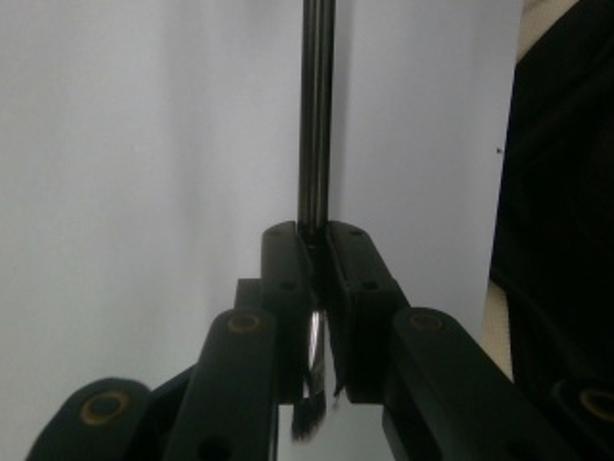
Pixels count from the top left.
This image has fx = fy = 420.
**Question:** Give the 3D distance separating the handle at column 313, row 116 and the surface at column 398, row 183. Tell me briefly.
**Answer:** Around 3.2 in, point to point.

**Question:** If you stretched a string from the surface at column 148, row 56 straight to the surface at column 553, row 169, how long would it be? Answer in a sentence.
**Answer:** They're about 7.9 in apart.

**Question:** Could you estimate how far the surface at column 148, row 56 is from the camera? Tell me briefly.
**Answer:** 5.9 in from the camera.

**Question:** Is the handle at column 313, row 116 farther from the camera than the surface at column 398, row 183, or is it the other way around? Answer in a sentence.
**Answer:** The surface at column 398, row 183 is deeper.

